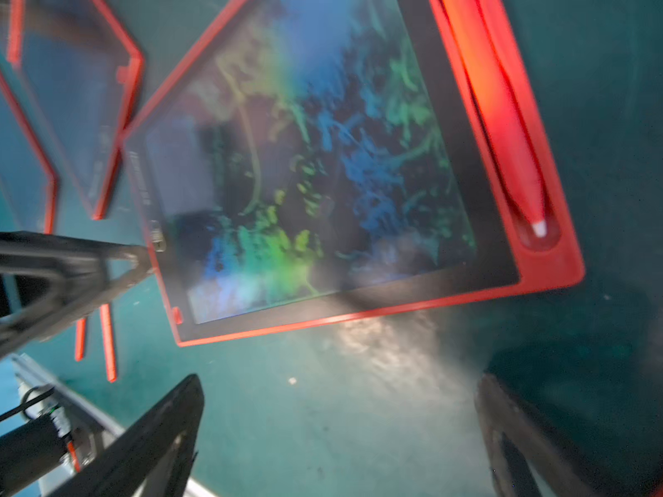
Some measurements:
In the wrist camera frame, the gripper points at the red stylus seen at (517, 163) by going up.
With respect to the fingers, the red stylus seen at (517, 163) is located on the right.
